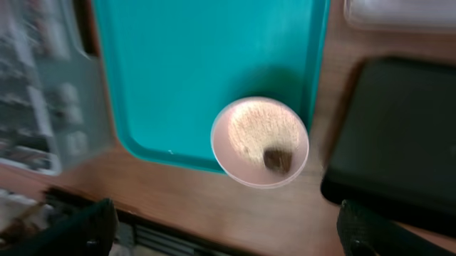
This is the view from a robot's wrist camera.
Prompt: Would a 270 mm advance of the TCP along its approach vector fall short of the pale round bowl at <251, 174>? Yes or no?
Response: no

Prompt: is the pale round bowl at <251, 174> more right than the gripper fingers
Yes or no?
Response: yes

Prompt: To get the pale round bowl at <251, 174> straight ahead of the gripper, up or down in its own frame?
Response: down

